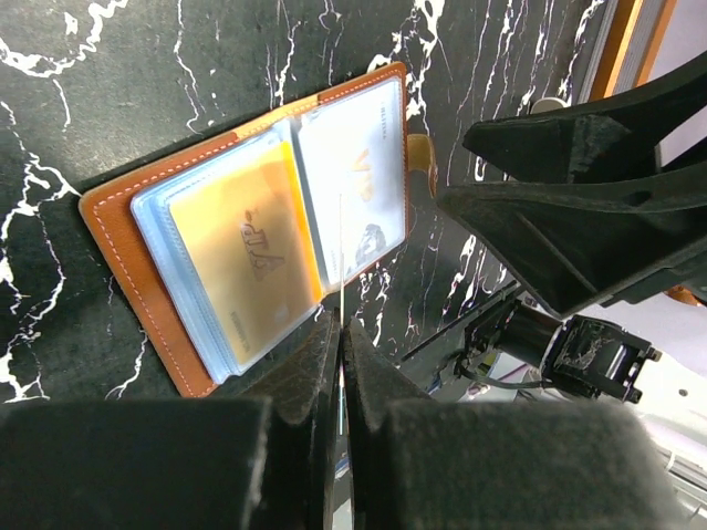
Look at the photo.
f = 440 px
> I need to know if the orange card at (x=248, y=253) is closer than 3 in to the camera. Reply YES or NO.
NO
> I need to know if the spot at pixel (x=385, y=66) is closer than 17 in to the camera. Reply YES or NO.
YES
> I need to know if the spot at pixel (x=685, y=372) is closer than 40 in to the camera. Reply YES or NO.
YES
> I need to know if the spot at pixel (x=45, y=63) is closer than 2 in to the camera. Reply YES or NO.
NO
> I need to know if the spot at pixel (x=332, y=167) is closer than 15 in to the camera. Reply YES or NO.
YES
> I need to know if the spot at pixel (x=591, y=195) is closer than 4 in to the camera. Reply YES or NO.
NO
